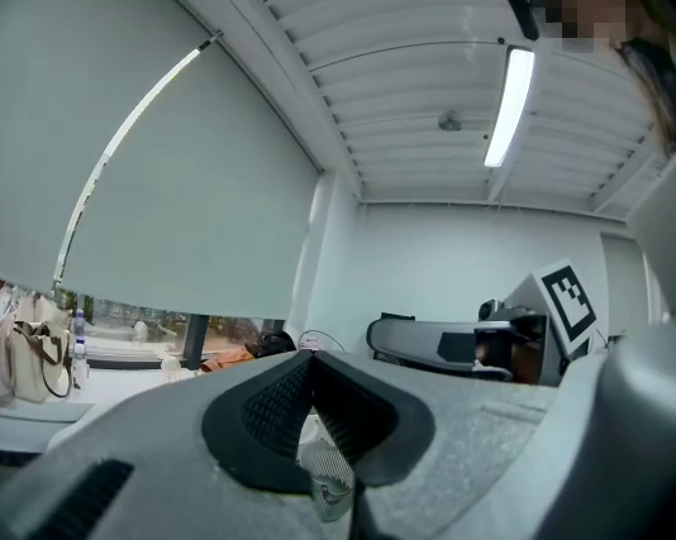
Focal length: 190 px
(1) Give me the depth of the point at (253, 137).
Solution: 118 centimeters
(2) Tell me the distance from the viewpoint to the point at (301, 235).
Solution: 199 centimeters
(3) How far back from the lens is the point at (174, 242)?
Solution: 79 centimeters
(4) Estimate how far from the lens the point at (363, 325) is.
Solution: 264 centimeters
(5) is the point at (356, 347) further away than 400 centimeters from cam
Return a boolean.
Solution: False
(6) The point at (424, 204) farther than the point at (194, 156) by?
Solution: 201 centimeters
